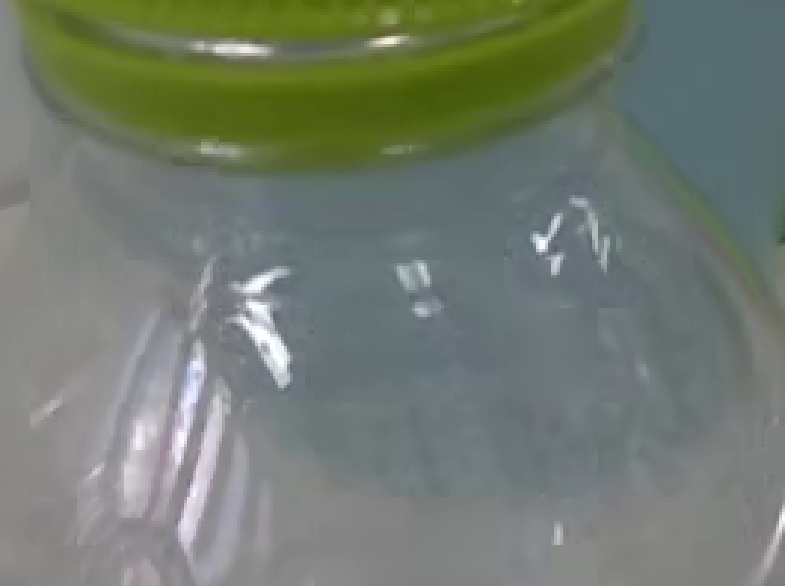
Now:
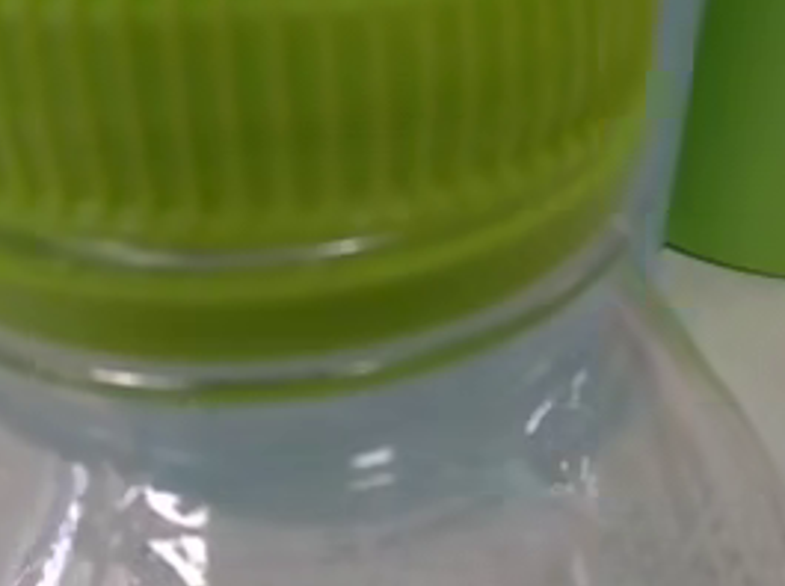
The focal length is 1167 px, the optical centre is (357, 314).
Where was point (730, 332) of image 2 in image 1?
out of view
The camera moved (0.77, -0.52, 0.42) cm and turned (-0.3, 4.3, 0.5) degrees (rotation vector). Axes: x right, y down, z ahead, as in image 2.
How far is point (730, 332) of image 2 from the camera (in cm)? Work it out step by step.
Match in image 1: out of view, so can't triangulate
Depth: about 32.7 cm
